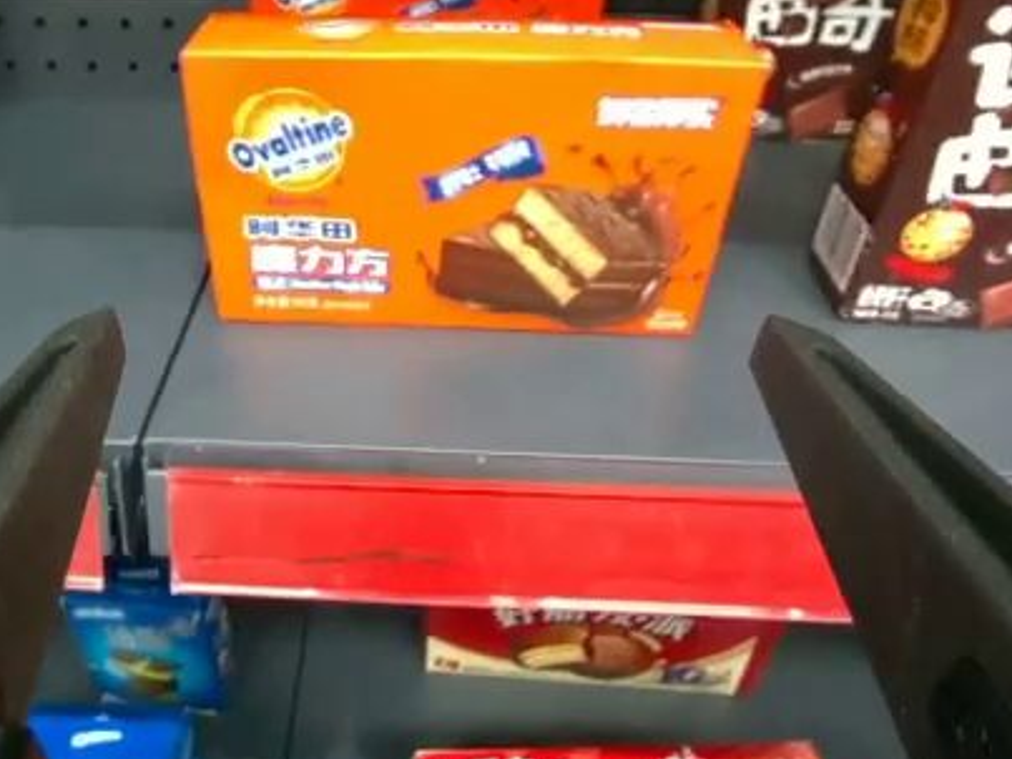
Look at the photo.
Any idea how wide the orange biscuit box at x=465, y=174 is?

10.1 centimetres or so.

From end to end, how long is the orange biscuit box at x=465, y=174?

close to 17.2 centimetres

